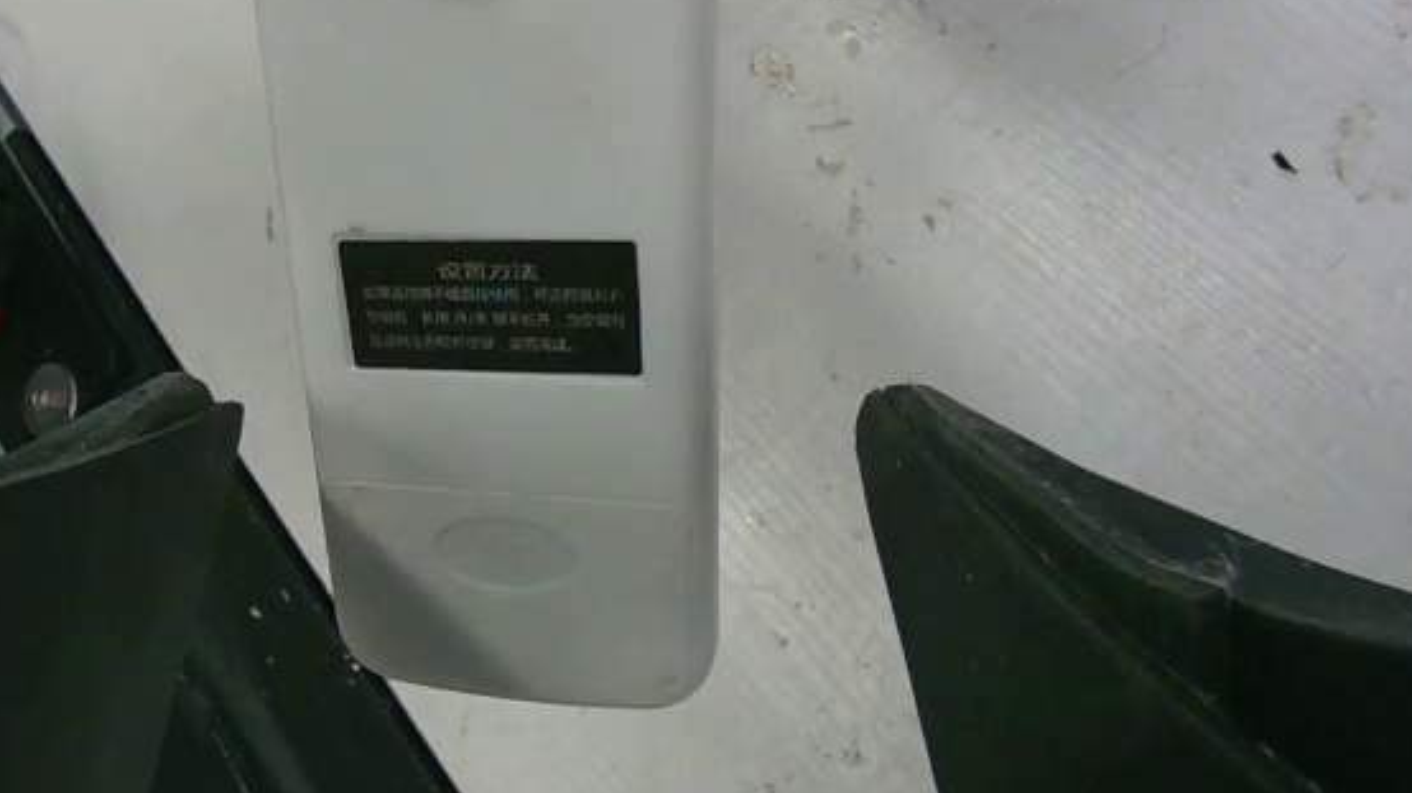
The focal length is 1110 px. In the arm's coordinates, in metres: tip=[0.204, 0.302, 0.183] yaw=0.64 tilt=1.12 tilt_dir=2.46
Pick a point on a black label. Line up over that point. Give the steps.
Black label: at (505, 307)
Spot straight below the gripper: (540, 401)
Offset right in the image ≈ 0.005 m, ignoring height (the point only appears left of the landing spot because of the viewpoint)
Offset up in the image ≈ 0.010 m
Image right, in the arm's axes = (cos(yaw), sin(yaw)) = (cos(0.64), sin(0.64)) = (0.802, 0.597)
Image up, in the arm's axes = (-sin(yaw), cos(yaw)) = (-0.597, 0.802)
Move = offset right × image right + offset up × image up = 0.005 × (0.802, 0.597) + 0.010 × (-0.597, 0.802) = (-0.002, 0.011) m
Goal = tip + move = (0.204, 0.302) + (-0.002, 0.011) = (0.202, 0.313) m
Length of the move = √((-0.002)² + 0.011²) = 0.011 m
Lined up before the move (within 0.02 m)? 0.011 < 0.02, so yes
